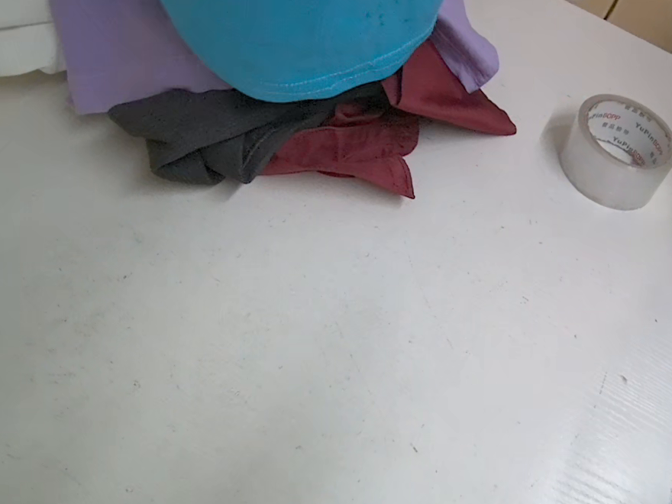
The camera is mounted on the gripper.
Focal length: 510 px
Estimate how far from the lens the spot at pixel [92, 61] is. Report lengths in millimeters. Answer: approx. 397 mm
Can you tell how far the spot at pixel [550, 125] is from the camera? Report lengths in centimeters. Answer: approx. 46.5 cm
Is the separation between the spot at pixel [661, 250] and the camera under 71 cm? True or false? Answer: true
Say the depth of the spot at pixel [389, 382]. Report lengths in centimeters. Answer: approx. 33.1 cm
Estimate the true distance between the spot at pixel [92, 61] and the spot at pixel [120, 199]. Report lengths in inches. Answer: approx. 3.4 in
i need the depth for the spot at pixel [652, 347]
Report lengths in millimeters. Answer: approx. 337 mm
